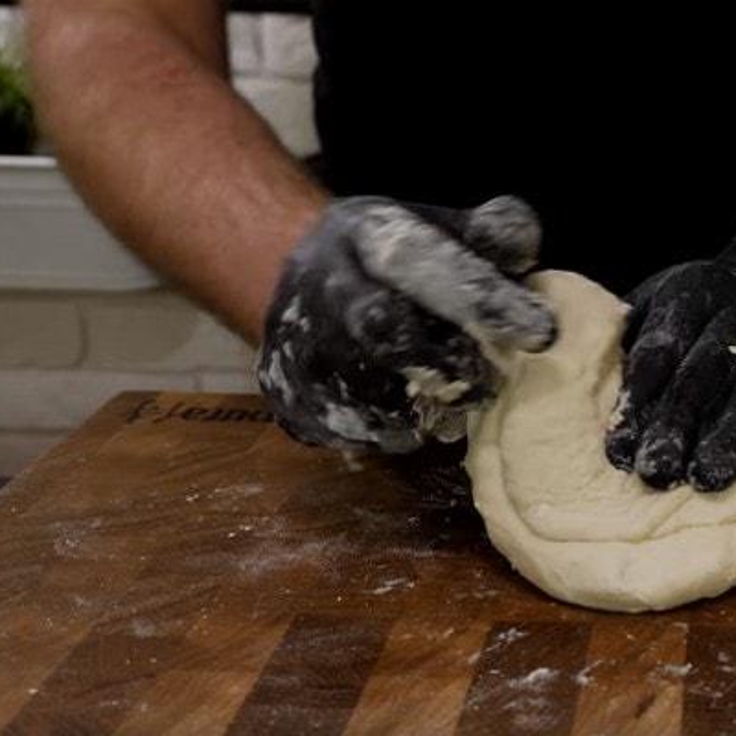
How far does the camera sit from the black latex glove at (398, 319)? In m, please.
That's 0.937 metres.
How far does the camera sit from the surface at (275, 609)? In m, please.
That's 1.001 metres.
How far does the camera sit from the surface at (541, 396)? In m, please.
That's 1.036 metres.
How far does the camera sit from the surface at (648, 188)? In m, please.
That's 1.225 metres.
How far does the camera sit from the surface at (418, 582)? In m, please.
That's 1.027 metres.
